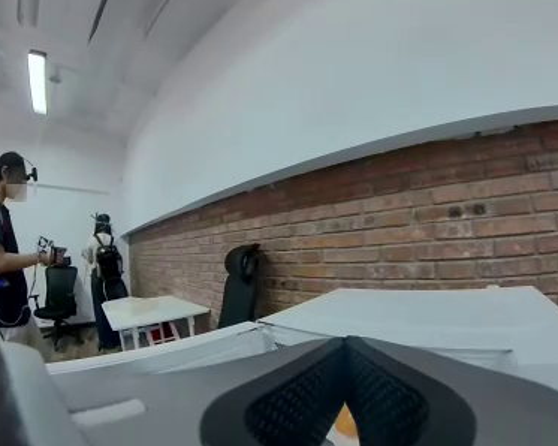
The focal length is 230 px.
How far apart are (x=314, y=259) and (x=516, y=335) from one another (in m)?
0.786

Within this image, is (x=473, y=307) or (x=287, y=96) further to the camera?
(x=287, y=96)

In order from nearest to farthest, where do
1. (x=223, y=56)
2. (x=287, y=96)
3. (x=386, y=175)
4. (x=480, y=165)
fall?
(x=480, y=165) < (x=386, y=175) < (x=287, y=96) < (x=223, y=56)

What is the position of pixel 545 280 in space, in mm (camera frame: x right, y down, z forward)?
(695, 159, 320)

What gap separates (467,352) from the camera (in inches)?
5.83

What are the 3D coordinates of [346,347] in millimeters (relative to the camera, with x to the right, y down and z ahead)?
(29, 60, 95)

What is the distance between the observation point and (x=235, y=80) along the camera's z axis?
4.032ft

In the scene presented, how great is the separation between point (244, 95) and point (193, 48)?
1467mm

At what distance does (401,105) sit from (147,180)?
8.341 feet

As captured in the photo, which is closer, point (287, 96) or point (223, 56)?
point (287, 96)

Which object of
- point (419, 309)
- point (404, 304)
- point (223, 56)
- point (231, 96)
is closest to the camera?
point (419, 309)

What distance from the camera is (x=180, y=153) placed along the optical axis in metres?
1.699

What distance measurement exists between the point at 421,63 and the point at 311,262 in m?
0.814

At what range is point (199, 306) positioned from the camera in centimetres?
162.8

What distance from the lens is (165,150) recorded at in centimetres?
200.6

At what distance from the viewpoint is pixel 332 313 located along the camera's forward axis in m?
0.357

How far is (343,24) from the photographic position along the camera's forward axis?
2.347 ft

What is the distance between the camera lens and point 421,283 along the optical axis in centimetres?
59.5

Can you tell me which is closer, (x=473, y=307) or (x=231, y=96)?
(x=473, y=307)

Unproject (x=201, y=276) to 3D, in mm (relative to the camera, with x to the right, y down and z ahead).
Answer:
(-564, 369, 1642)

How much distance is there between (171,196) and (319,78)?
1.417m

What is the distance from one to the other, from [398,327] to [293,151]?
2.368 ft

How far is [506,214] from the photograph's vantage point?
418 millimetres
